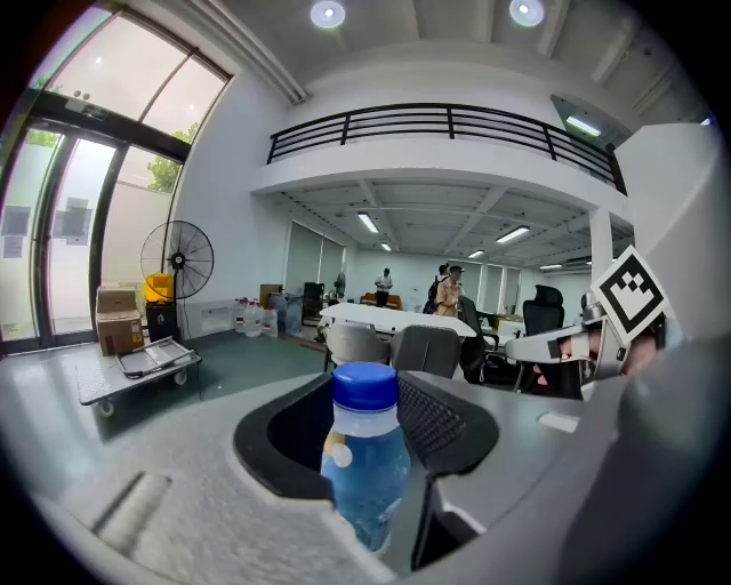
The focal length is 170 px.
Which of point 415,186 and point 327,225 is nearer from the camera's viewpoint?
point 415,186

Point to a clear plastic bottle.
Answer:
[366, 463]

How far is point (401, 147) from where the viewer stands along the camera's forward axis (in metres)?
1.730

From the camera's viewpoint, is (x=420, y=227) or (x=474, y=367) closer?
(x=474, y=367)

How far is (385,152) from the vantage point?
5.874 ft

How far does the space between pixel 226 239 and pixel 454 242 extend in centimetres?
563.5

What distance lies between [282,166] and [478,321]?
3.233 meters

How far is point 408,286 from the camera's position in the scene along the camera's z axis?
19.142ft

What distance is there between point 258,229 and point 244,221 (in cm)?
34.0

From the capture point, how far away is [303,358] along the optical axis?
2008 millimetres

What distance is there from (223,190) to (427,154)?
2954 millimetres

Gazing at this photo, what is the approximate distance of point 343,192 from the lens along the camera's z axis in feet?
9.960

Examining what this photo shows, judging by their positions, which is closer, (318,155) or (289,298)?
(318,155)

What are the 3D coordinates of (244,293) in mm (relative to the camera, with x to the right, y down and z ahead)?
(-2161, 55, 2773)

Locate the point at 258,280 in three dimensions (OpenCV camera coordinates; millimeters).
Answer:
(-2066, -188, 3078)

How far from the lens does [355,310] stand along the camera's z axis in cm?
155.5

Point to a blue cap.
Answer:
[366, 385]

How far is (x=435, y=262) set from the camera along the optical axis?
554.1 centimetres

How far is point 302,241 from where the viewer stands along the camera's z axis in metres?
4.390
